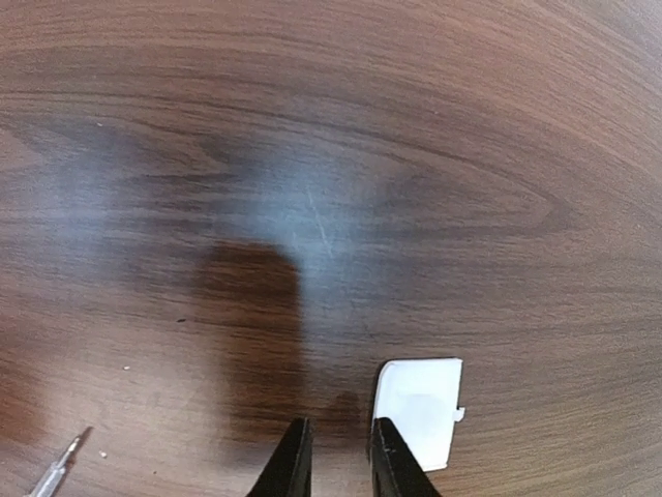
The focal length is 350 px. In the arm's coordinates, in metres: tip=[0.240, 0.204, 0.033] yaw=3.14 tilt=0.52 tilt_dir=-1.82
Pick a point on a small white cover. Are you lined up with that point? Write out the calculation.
Small white cover: pixel (417, 396)
Going straight down, the gripper lands at: (331, 402)
Gap right in the image ≈ 0.032 m
Gap up in the image ≈ 0.001 m
Image right, in the arm's axes = (cos(yaw), sin(yaw)) = (cos(3.14), sin(3.14)) = (-1.000, 0.002)
Image up, in the arm's axes = (-sin(yaw), cos(yaw)) = (-0.002, -1.000)
Move = gap right × image right + gap up × image up = 0.032 × (-1.000, 0.002) + 0.001 × (-0.002, -1.000) = (-0.032, -0.001) m
New position = tip + move = (0.240, 0.204) + (-0.032, -0.001) = (0.208, 0.203) m
Distance to move = √((-0.032)² + (-0.001)²) = 0.032 m
Lined up (within 0.02 m)? 0.032 ≥ 0.02, so no
